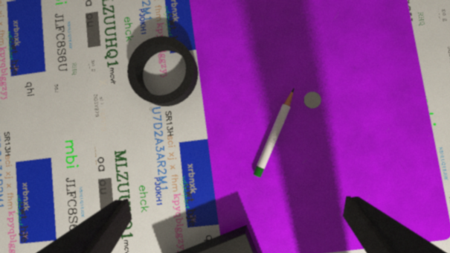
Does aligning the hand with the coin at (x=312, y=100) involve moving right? Yes
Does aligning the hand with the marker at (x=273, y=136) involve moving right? Yes
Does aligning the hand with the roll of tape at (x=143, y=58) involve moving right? No
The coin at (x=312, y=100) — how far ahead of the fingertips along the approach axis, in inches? 10.2 in
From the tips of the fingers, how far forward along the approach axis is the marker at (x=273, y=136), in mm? 232 mm
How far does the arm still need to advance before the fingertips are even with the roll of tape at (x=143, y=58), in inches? 11.6 in
